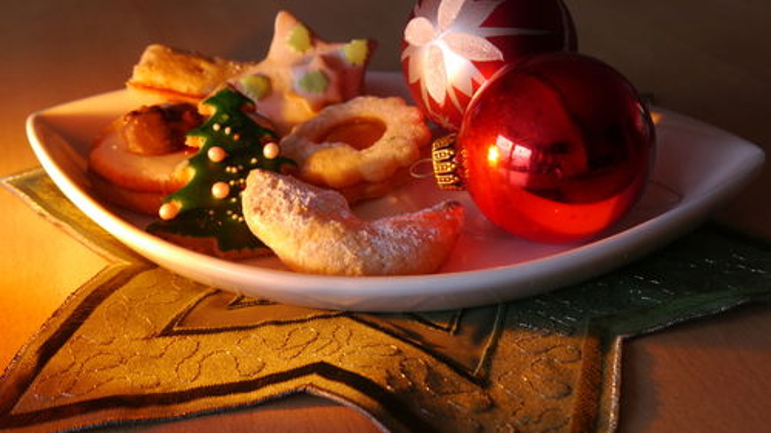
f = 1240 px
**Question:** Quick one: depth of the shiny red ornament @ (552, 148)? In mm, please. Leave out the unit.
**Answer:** 354

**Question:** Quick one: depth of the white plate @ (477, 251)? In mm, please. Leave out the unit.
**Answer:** 387

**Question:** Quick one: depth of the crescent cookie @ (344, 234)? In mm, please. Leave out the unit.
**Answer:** 364

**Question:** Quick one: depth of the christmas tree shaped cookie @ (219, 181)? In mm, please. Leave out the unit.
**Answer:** 404

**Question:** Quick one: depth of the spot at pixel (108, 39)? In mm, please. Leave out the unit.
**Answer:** 598

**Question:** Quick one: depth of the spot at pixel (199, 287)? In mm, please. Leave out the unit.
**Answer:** 381

